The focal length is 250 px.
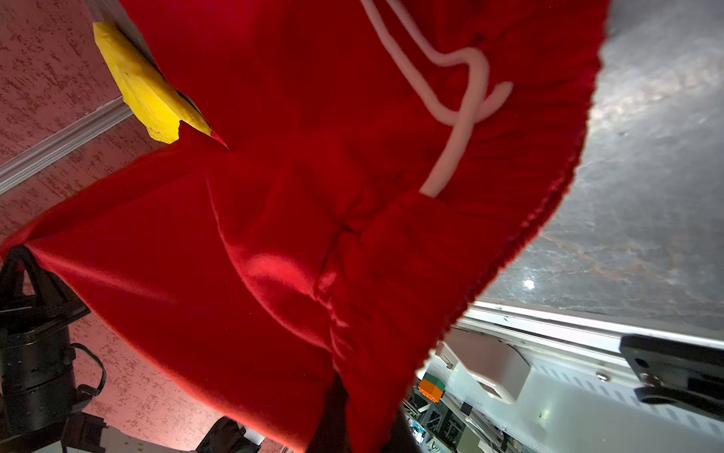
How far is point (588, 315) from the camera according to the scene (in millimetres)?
202

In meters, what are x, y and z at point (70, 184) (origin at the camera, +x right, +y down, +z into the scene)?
(-0.768, -0.091, 0.676)

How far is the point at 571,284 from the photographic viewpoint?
192 millimetres

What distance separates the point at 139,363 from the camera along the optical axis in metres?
0.69

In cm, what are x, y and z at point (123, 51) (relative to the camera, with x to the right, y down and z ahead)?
(-38.6, -25.9, 41.6)

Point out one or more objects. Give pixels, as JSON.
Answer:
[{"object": "white drawstring", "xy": [462, 117]}]

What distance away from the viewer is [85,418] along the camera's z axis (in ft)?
1.17

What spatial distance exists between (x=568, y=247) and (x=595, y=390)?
0.21 meters

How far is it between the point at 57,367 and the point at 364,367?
1.528ft

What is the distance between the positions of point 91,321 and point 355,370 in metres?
0.93

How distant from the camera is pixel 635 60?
96mm

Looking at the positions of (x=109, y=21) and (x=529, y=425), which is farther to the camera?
(x=529, y=425)

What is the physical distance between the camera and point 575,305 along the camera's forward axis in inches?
8.01

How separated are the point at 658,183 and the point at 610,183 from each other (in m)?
0.02

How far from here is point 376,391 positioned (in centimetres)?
7.3

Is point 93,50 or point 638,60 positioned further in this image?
point 93,50

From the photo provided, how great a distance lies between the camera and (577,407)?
0.32 meters

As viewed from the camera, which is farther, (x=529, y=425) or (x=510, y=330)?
(x=529, y=425)
